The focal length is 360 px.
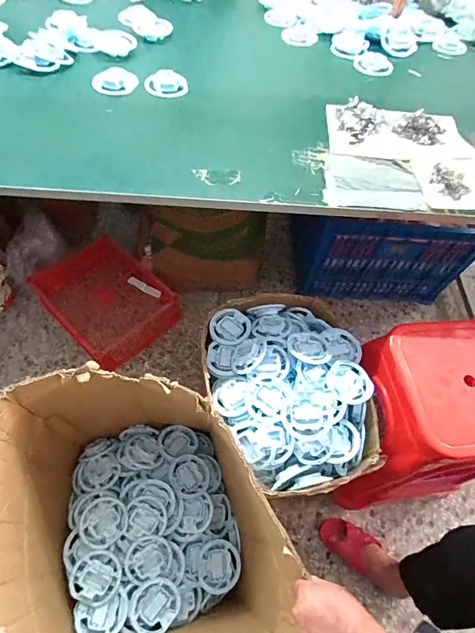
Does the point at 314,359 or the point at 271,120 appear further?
the point at 271,120

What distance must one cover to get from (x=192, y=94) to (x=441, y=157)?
1.953ft

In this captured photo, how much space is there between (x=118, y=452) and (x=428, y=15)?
1.603 m

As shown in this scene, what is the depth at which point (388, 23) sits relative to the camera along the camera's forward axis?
1.045 metres

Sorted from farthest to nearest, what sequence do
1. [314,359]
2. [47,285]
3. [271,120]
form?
[47,285]
[271,120]
[314,359]

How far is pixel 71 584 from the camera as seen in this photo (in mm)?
774

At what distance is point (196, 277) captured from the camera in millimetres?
1506

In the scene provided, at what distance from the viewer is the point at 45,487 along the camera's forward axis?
2.526 feet

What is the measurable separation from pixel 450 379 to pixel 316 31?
1.049 metres

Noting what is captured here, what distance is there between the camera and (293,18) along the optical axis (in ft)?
3.639

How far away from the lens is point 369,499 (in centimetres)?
103.6

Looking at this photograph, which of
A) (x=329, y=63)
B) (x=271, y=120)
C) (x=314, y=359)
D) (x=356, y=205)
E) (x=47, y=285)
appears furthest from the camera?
(x=47, y=285)

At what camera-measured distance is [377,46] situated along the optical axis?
1.054 metres

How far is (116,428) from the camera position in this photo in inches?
37.75

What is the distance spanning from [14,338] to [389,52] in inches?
62.45

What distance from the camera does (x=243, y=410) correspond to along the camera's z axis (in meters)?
0.817

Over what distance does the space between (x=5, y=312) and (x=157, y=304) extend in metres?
0.605

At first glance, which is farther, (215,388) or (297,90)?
(297,90)

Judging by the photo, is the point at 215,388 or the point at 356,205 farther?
the point at 215,388

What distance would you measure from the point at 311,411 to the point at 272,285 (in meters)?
0.941

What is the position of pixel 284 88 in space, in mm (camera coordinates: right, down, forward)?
(134, -647, 1029)

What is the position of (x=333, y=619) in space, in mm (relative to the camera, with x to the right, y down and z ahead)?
(120, 380, 434)

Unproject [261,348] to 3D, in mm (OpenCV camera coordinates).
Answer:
(59, 81, 872)
